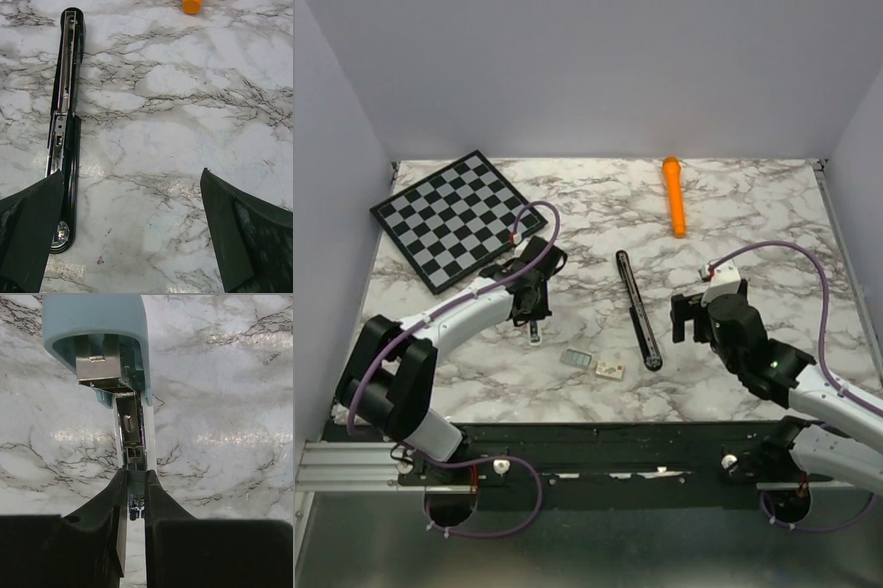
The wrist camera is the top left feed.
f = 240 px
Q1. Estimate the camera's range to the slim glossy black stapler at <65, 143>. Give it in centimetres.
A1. Approximately 25 centimetres.

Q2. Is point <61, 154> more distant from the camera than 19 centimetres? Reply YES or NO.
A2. YES

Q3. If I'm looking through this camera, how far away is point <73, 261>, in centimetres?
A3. Somewhere near 25 centimetres.

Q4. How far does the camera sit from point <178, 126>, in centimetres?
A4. That's 29 centimetres.

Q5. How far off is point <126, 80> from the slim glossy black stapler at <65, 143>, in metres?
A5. 0.11 metres

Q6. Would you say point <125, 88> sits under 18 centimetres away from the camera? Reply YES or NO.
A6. NO

